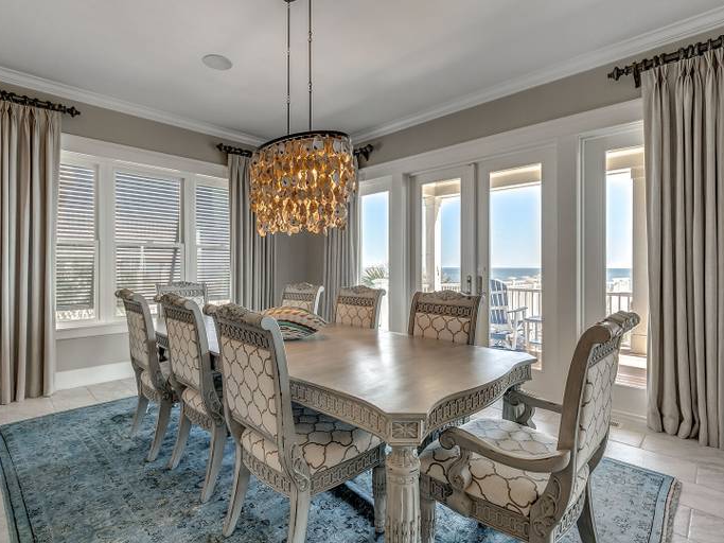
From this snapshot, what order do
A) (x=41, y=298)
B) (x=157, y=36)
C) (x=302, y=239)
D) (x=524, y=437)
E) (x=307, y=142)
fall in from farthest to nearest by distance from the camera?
(x=302, y=239), (x=41, y=298), (x=157, y=36), (x=307, y=142), (x=524, y=437)

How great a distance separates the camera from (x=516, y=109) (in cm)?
351

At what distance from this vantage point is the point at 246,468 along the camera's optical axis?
1706 millimetres

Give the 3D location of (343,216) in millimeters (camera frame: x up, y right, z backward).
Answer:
(332, -111, -2446)

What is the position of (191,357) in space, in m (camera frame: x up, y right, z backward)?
(-0.43, -0.84, -1.97)

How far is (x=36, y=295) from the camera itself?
11.2ft

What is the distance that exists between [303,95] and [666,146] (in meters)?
2.89

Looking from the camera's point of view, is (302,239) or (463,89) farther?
(302,239)

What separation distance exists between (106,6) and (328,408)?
2.72 m

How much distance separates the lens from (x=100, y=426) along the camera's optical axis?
2.84 meters

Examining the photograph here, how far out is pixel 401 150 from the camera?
441 cm

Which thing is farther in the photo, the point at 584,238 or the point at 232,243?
the point at 232,243

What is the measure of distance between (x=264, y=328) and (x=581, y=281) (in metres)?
2.77

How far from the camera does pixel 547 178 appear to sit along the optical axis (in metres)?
3.39

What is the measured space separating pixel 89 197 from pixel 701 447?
17.3 feet

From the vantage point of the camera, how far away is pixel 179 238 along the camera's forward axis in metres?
4.46

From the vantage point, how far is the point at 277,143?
232 centimetres

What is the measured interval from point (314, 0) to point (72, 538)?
299 cm

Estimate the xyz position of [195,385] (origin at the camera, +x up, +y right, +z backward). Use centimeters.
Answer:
(-57, -83, -199)

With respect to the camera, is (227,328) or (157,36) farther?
(157,36)

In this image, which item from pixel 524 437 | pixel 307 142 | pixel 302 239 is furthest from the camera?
pixel 302 239

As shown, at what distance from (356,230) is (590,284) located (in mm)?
2526

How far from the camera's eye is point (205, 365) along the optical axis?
6.17ft
